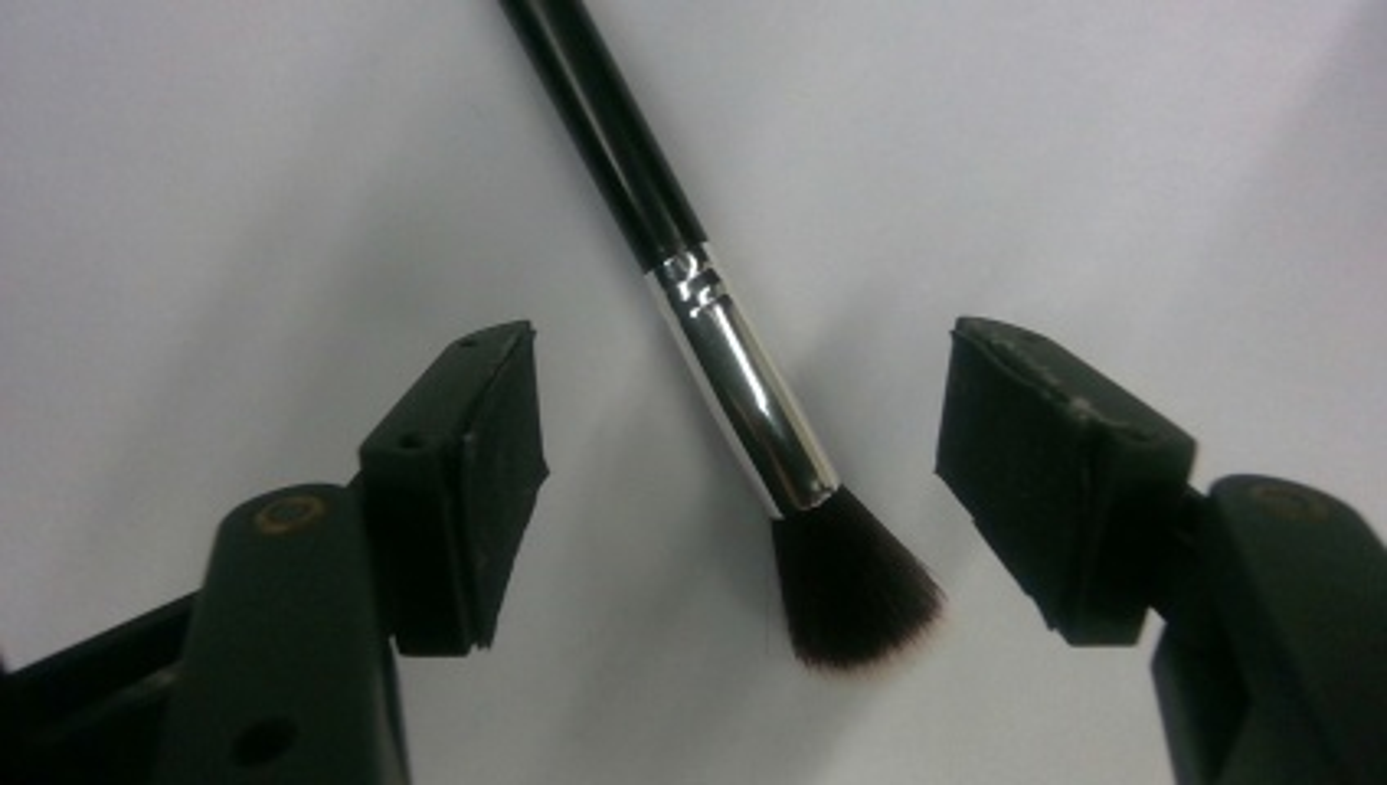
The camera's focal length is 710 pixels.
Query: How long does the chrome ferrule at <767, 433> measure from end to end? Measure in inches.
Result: 1.8 in, roughly.
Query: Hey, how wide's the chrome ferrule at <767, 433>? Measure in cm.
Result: Something like 1.2 cm.
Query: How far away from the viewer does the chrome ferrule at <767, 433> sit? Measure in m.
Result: I'd estimate 0.117 m.
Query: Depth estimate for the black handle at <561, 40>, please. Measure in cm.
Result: 10.8 cm from the camera.
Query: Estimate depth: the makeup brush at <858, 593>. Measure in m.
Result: 0.116 m, roughly.
